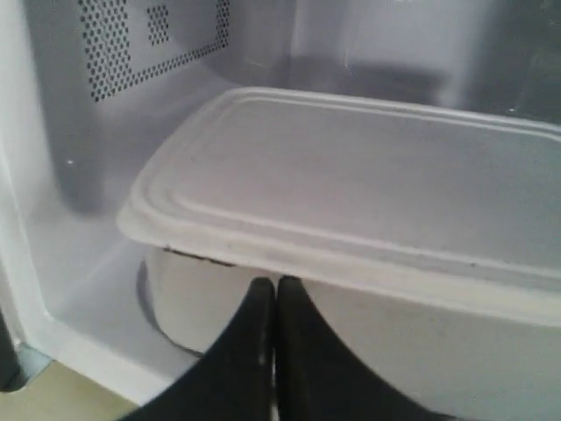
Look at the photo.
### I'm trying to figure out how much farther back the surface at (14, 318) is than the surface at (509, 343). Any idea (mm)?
That's about 57 mm.

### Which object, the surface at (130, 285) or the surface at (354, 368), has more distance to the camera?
Probably the surface at (130, 285).

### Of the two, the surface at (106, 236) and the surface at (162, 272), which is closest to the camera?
The surface at (162, 272) is in front.

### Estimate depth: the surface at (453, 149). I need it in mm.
Close to 196 mm.

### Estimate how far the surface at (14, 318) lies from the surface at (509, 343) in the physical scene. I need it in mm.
About 206 mm apart.

